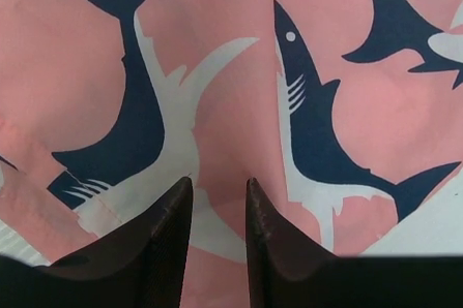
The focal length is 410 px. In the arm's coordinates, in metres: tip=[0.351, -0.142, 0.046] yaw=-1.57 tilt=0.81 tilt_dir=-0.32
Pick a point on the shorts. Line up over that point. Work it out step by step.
Shorts: at (213, 24)
Where the gripper would land: (203, 174)
Offset right in the picture ≈ 0.002 m
Offset up in the picture ≈ 0.060 m
Picture right, in the arm's axes = (cos(yaw), sin(yaw)) = (cos(-1.57), sin(-1.57)) = (0.001, -1.000)
Picture up, in the arm's axes = (-sin(yaw), cos(yaw)) = (1.000, 0.001)
Move = offset right * picture right + offset up * picture up = 0.002 * (0.001, -1.000) + 0.060 * (1.000, 0.001) = (0.060, -0.002) m
New position = tip + move = (0.351, -0.142) + (0.060, -0.002) = (0.411, -0.144) m
Length of the move = sqrt(0.060^2 + (-0.002)^2) = 0.060 m
Lined up to begin with (within 0.02 m)? 0.060 >= 0.02, so no
